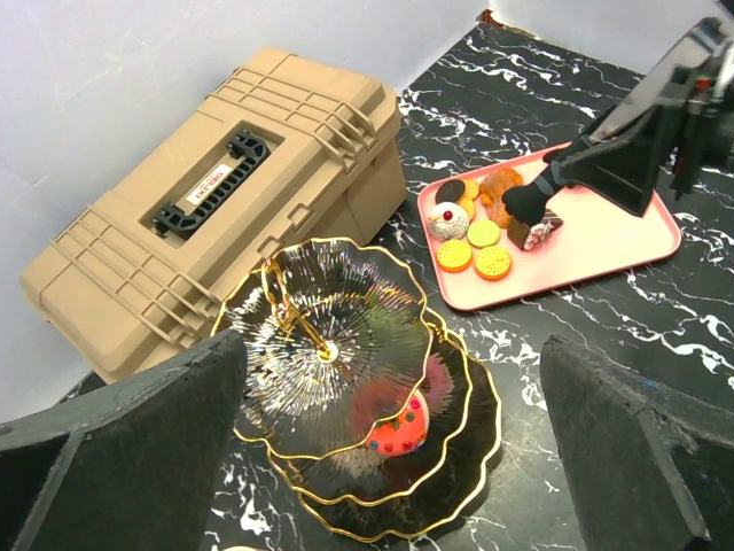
**Question:** Between the spot at pixel x=207, y=293 and the spot at pixel x=304, y=78, which is nearer the lens?
**Answer:** the spot at pixel x=207, y=293

**Question:** Compute the norm of the vector from the spot at pixel x=694, y=406 to the spot at pixel x=225, y=390. Measure in cm.
**Answer:** roughly 10.9 cm

**Question:** In terms of distance from the camera, by what margin does the spot at pixel x=224, y=191 exceed the spot at pixel x=225, y=390? Measure in cm.
**Answer:** Looks like 41.2 cm.

**Question:** Of the spot at pixel x=694, y=406 and the spot at pixel x=2, y=217, is the latter farther from the camera?
**Answer:** Yes

**Question:** Find the distance between the spot at pixel x=580, y=45 and the camera. Measure in cm.
**Answer:** Estimated at 84.0 cm.

